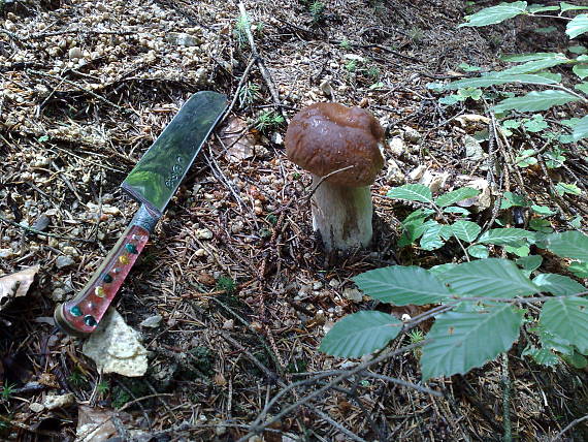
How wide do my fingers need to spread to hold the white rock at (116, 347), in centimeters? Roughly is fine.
5 cm
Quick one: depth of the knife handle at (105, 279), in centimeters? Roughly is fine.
40 cm
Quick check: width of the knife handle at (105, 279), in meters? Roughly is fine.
0.02 m
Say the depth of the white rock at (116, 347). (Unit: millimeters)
377 mm
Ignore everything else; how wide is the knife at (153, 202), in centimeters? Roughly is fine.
5 cm
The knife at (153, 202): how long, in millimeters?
272 mm
